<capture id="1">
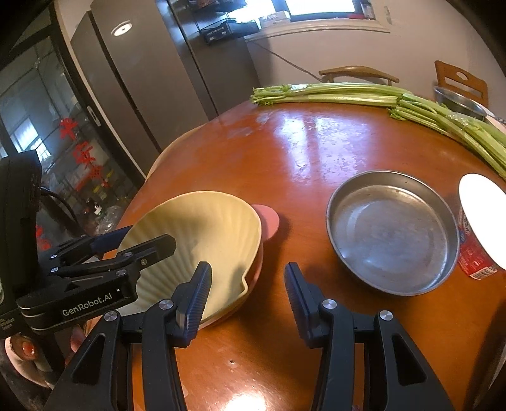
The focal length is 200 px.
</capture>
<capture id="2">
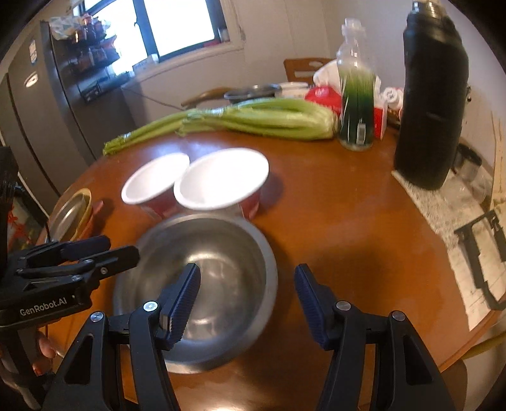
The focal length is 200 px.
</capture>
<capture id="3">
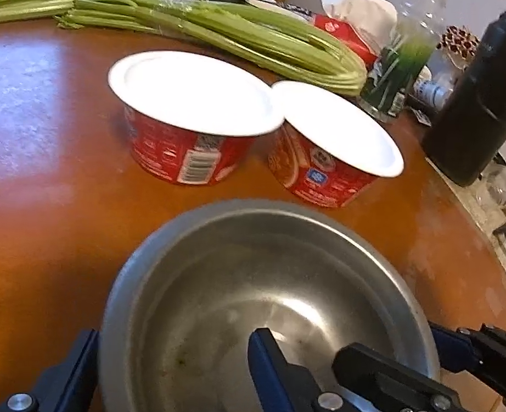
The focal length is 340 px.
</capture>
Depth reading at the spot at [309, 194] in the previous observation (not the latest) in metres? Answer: 0.245 m
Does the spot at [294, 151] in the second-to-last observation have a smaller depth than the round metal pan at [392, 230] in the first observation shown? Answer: no
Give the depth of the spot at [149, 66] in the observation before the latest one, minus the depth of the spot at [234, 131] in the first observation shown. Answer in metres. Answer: 0.607 m
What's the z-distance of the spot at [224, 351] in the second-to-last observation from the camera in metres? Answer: 0.093 m
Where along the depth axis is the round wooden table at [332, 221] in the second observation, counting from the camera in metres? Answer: 0.207 m
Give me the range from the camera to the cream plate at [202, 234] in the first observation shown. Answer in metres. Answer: 0.180 m
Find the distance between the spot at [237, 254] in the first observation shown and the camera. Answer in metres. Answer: 0.158 m
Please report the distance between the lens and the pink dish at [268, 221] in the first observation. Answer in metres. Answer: 0.166 m
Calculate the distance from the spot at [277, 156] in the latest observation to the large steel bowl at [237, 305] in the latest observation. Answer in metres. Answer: 0.122 m
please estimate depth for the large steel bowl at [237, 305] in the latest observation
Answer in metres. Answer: 0.151 m
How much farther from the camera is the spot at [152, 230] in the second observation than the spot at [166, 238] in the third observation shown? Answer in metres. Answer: 0.061 m
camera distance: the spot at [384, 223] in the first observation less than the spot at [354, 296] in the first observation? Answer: no
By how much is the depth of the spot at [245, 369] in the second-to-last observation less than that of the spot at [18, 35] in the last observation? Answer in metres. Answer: 0.192 m
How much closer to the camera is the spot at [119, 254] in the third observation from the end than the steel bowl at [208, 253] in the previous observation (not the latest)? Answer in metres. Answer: 0.074 m
